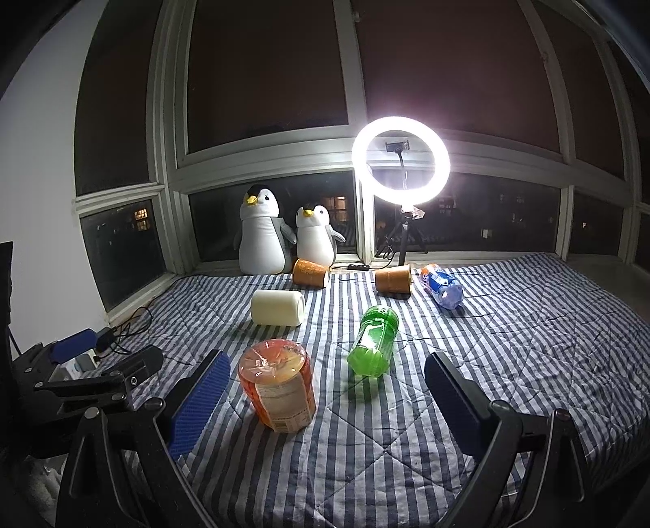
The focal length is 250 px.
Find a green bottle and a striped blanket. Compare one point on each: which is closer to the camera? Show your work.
Green bottle: at (369, 358), depth ≈ 34.1 cm
Striped blanket: at (533, 330), depth ≈ 37.6 cm
Compare the depths: 34.1 < 37.6
Answer: green bottle
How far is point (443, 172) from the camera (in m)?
0.552
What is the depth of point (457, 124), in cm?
63.9
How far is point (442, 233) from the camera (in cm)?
82.9
